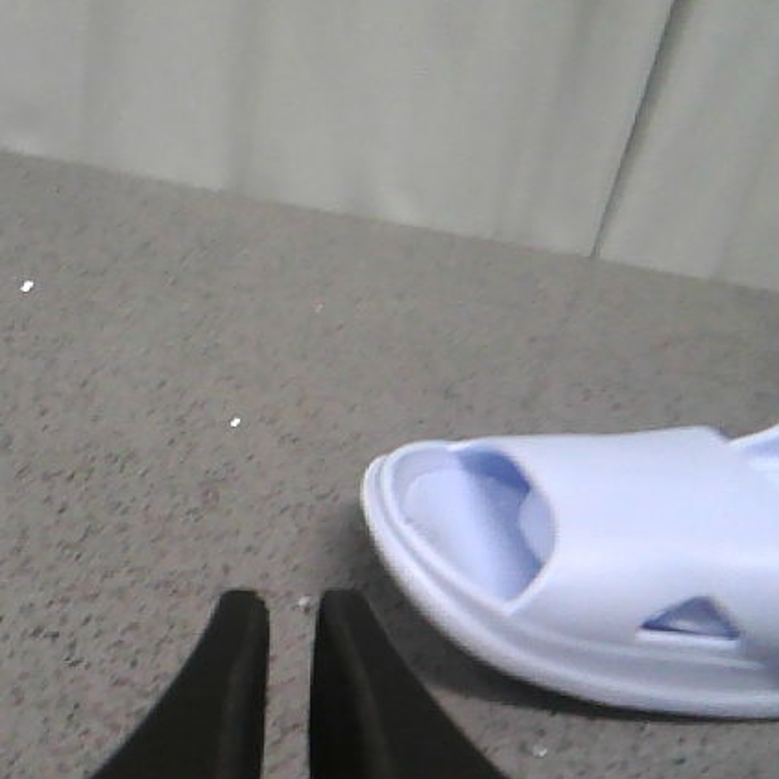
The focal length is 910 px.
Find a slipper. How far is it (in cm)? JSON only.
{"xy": [687, 571], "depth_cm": 25.1}
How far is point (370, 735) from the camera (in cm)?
8.0
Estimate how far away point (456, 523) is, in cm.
27.7
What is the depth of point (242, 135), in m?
0.578
